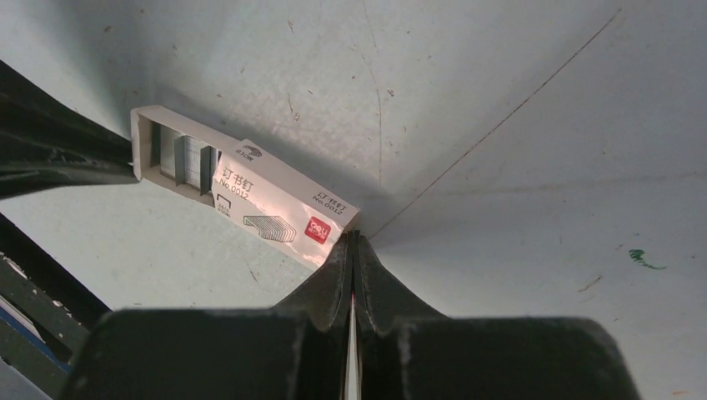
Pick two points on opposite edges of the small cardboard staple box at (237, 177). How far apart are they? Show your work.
Real size ≈ 3.0 cm
Edge pixels: (220, 212), (255, 144)
Size in the image = √((255 - 220)² + (212 - 144)²) = 76 px
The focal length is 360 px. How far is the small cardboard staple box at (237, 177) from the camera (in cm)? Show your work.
Depth = focal length · real size / size in the image = 360 · 3.0 / 76 = 14.2 cm
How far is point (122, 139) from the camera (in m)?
0.15
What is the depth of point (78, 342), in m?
0.25
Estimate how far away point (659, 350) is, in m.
0.13
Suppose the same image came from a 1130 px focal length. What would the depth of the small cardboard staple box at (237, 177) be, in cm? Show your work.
Depth = focal length · real size / size in the image = 1130 · 3.0 / 76 = 44.6 cm
